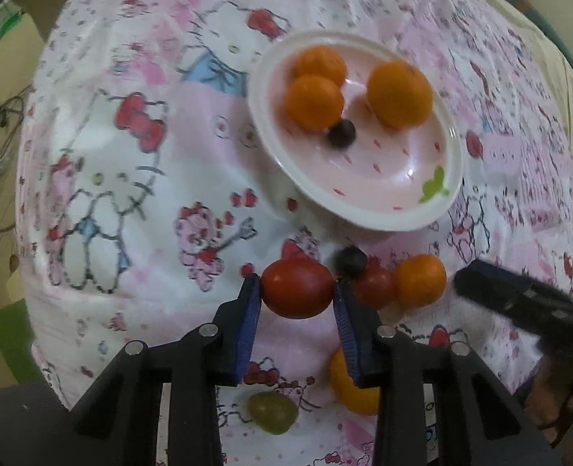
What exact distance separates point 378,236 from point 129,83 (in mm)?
218

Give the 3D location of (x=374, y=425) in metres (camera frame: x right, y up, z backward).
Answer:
(0.065, -0.148, -0.144)

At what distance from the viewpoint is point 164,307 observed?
129 millimetres

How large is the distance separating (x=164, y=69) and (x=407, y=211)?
21.2cm

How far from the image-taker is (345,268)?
0.161 meters

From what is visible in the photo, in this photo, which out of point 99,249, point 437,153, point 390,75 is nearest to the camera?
point 99,249

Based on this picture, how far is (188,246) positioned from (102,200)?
6.4 cm

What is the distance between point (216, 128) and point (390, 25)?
26.9cm

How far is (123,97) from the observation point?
13.1cm

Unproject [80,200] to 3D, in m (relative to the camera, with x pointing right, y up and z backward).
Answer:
(-0.130, 0.018, -0.119)

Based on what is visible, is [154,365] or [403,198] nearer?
[154,365]

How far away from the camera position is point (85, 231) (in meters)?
0.117

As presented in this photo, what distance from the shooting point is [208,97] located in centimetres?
15.2

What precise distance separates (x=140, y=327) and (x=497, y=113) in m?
0.459

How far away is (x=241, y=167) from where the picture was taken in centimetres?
15.8

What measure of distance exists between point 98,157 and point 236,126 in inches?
3.88

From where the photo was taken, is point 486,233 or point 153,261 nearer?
point 153,261

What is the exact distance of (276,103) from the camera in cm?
16.9

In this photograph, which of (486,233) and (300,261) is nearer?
(300,261)

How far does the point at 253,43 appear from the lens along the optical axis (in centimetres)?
17.9

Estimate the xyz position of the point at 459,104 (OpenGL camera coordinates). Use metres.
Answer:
(0.195, 0.143, -0.210)

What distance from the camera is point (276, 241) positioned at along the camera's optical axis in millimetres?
163

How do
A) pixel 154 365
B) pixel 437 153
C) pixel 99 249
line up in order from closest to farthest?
pixel 154 365
pixel 99 249
pixel 437 153
